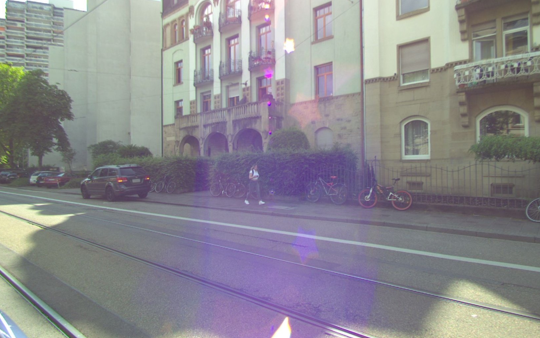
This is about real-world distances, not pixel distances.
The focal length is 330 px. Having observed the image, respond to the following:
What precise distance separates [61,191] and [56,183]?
87 cm

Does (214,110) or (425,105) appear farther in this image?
(214,110)

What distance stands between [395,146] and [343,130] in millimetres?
2997

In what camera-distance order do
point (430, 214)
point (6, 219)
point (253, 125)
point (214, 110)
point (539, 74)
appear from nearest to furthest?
point (430, 214)
point (6, 219)
point (539, 74)
point (253, 125)
point (214, 110)

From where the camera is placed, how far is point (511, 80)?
12.3 m

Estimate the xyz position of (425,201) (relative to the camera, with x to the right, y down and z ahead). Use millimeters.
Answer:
(4934, 1001, 10537)

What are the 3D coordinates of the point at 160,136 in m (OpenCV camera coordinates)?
(-12.07, -3.47, 36.21)

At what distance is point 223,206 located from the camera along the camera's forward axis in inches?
498

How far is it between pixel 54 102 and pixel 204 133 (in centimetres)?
2578

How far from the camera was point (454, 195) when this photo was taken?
12851mm

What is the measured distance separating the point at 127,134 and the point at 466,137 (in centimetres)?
3811

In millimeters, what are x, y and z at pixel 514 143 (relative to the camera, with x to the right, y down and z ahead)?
(7172, -723, 9720)

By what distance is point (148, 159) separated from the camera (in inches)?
830

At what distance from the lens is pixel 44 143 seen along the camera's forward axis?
34806mm

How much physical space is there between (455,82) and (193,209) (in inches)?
488

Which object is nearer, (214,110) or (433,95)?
(433,95)

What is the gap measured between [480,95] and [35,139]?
127ft

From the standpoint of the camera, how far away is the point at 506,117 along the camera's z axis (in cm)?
1781

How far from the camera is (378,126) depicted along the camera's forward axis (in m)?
16.9

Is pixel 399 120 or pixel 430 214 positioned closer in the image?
pixel 430 214

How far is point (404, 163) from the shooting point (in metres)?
16.4

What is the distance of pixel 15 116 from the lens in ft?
126

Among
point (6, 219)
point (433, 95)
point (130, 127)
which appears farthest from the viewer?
point (130, 127)
